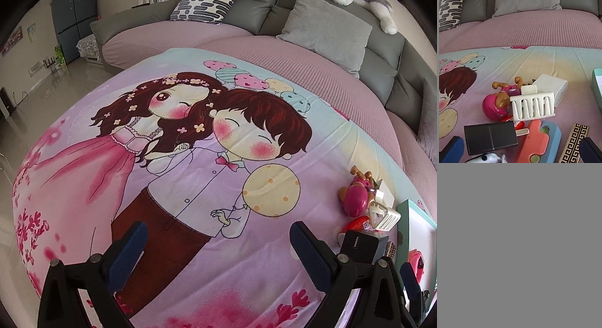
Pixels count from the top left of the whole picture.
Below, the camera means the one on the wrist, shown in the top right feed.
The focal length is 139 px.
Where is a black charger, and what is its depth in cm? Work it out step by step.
Pixel: (491, 136)
Endpoints: (495, 122), (498, 149)
Span in pixels = sqrt((498 - 495)**2 + (149 - 122)**2) = 27 px
Real span ~ 2.6 cm
Depth = focal length * real span / span in pixels = 139 * 2.6 / 27 = 13.4 cm
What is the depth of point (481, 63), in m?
0.32
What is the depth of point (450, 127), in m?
0.21
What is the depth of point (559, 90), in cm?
18.7
